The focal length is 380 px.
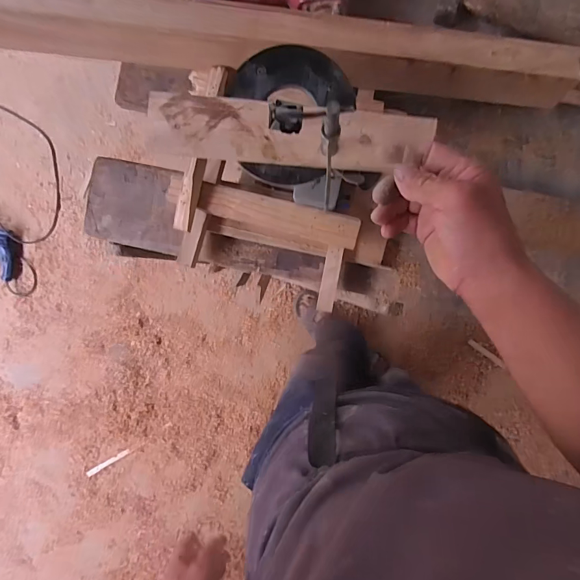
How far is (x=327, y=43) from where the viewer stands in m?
0.558

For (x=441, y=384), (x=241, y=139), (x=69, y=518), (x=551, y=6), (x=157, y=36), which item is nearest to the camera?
(x=241, y=139)

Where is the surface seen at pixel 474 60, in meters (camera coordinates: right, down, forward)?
(0.268, -0.332, 0.551)

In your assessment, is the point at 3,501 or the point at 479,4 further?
the point at 3,501

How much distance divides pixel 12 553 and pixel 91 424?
0.616 m

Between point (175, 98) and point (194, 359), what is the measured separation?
101.2cm

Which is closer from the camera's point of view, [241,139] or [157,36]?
[241,139]

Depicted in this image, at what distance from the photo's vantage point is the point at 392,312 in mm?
655

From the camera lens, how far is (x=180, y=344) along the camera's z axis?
4.325 ft

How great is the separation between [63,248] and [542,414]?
151.3 centimetres

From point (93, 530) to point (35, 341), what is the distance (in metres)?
0.731

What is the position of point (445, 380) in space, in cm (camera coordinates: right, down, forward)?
(53.3, 31.1, 128.0)

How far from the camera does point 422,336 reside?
1296 millimetres

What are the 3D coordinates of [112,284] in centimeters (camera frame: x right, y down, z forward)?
(-62.9, -1.7, 136.0)

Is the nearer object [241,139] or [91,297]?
[241,139]

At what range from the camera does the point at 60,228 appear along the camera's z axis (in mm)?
1389

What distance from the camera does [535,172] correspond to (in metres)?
0.617

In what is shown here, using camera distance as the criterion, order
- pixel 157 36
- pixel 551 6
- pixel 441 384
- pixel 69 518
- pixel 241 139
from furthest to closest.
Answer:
pixel 69 518
pixel 441 384
pixel 551 6
pixel 157 36
pixel 241 139

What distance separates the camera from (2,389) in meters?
1.422

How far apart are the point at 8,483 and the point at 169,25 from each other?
165.1 cm

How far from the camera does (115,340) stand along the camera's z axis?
1.354m

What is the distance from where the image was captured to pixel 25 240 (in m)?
1.401

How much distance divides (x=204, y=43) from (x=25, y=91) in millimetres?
1214
